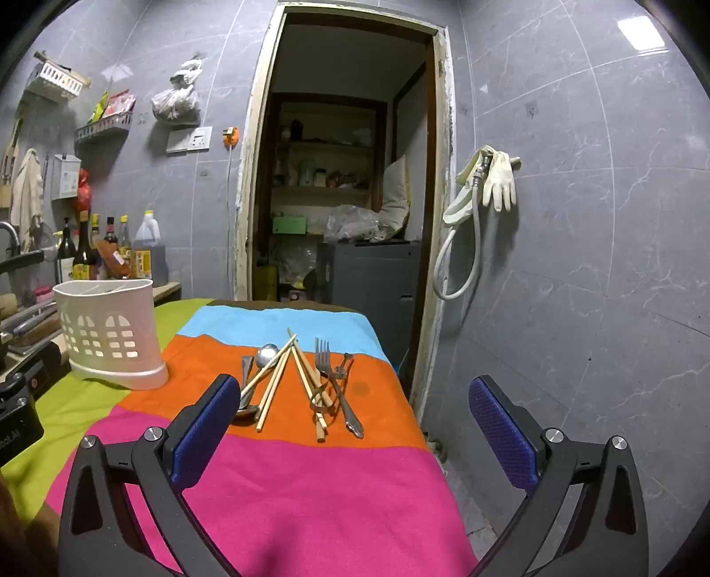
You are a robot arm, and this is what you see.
> how far apart the spoon at (266, 355) and the cloth-covered table at (310, 488)
Answer in centimetres. Number only.
22.2
> Depth comparison between the spoon at (266, 355) and the cloth-covered table at (310, 488): which is farther?
spoon
> checking depth order, point (486, 210) or the open doorway at (346, 177) nearer the camera?
point (486, 210)
